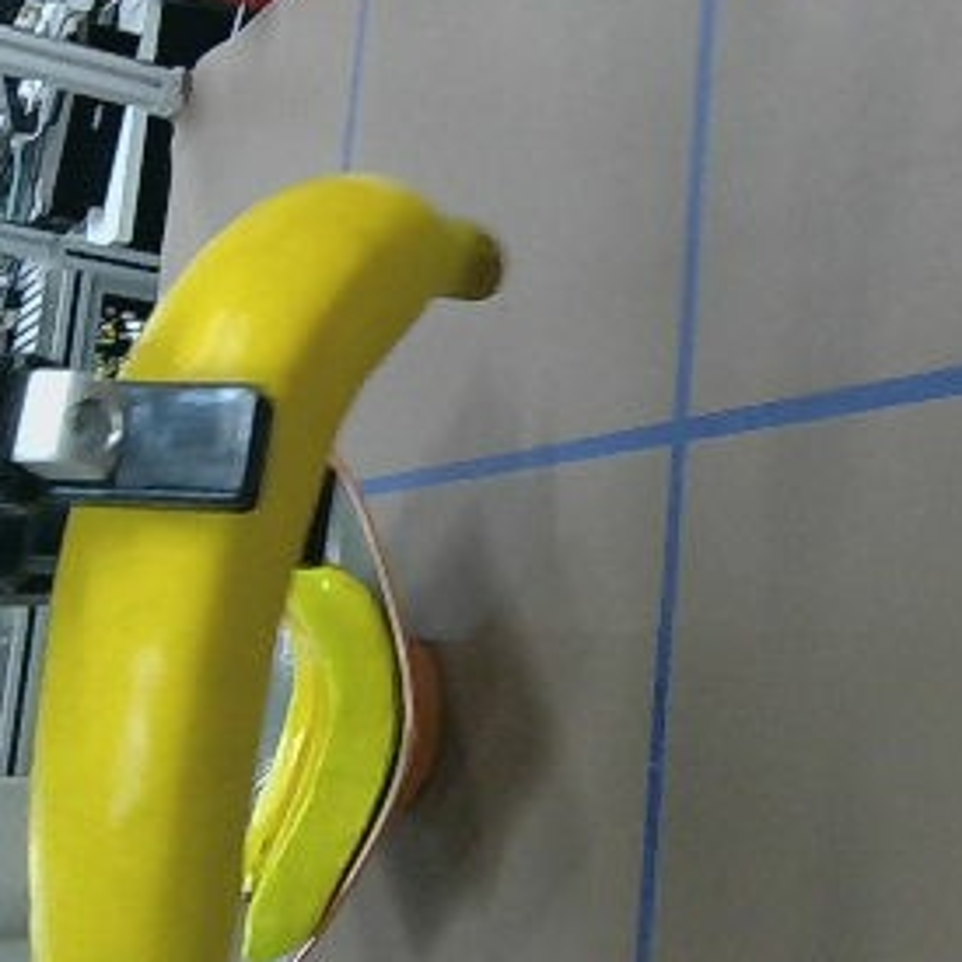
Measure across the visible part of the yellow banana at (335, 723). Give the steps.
Physical size ≈ 17.5 cm
Edges: (302, 942), (357, 583)
Size in pixels = √((357 − 302)² + (942 − 583)²) = 363 px
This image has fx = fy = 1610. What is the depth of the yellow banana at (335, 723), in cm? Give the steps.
Depth = focal length × physical size ÷ size in pixels = 1610 × 17.5 ÷ 363 = 77.6 cm
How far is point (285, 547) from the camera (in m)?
0.338
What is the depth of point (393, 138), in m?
1.005
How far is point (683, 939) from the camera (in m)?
0.627
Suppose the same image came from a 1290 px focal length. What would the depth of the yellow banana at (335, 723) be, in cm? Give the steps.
Depth = focal length × physical size ÷ size in pixels = 1290 × 17.5 ÷ 363 = 62.2 cm
